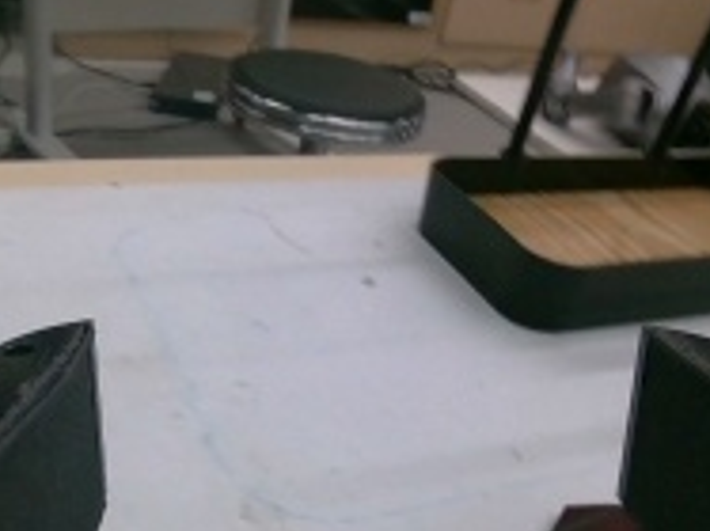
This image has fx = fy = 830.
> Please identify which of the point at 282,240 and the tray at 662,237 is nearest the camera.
Looks like the point at 282,240.
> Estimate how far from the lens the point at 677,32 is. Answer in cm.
The camera is 344.0 cm from the point at 677,32.
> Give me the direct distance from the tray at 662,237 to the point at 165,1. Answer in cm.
It comes to 168.3 cm.
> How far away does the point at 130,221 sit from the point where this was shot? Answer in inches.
Somewhere near 13.2 in.
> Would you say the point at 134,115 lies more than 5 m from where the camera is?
nope
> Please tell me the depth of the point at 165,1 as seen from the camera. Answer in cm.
It's roughly 187.6 cm from the lens.
